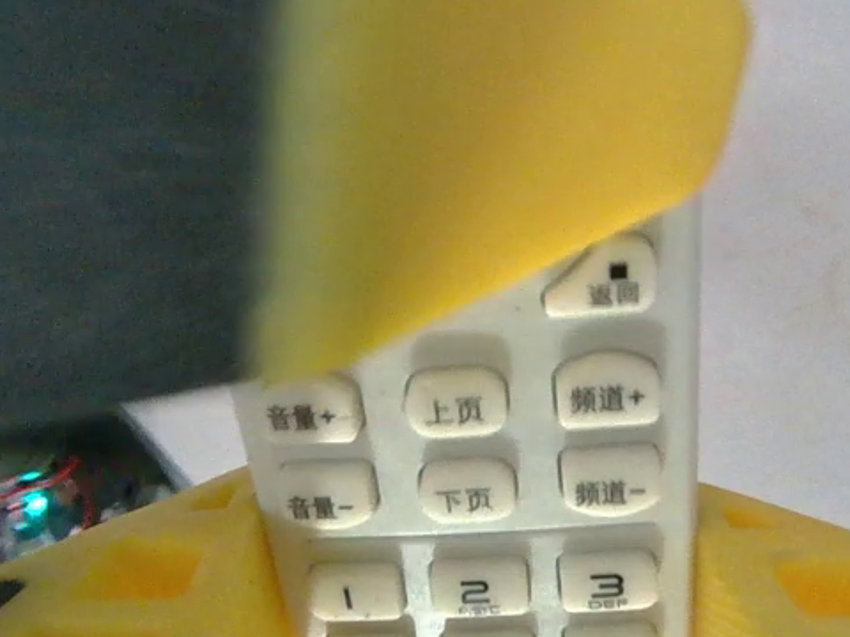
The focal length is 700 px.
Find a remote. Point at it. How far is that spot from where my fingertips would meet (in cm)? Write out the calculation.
Where the fingertips would meet: pixel (493, 510), depth ~ 9.4 cm
Remote: pixel (487, 519), depth ~ 6.9 cm
Ahead = object depth - fingertip depth = 6.9 - 9.4 = -2.5 cm
Right of the fingertips ~ -0.1 cm
Down from the fingertips ~ -0.8 cm
Total distance = sqrt(ahead**2 + right**2 + down**2) = sqrt((-2.5)**2 + (-0.1)**2 + (-0.8)**2) = 2.6 cm
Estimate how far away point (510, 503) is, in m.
0.068
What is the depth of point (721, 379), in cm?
22.1
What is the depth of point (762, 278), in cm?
21.6
